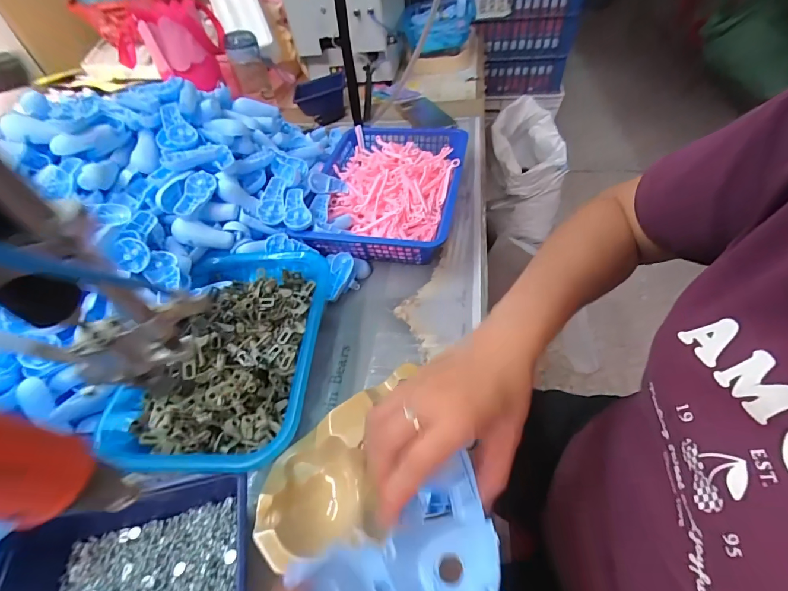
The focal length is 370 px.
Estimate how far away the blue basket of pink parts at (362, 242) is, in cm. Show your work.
Edge pixels: (293, 233), (450, 233)
True size ≈ 24.1 cm
Apparent size = 450 - 293 = 157 px
Depth = focal length · true size / apparent size = 370 · 24.1 / 157 = 56.8 cm
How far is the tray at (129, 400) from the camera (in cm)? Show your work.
Edge pixels: (98, 455), (326, 260)
True size ≈ 32.7 cm
Apparent size = √((326 - 98)² + (455 - 260)²) = 300 px
Depth = focal length · true size / apparent size = 370 · 32.7 / 300 = 40.3 cm
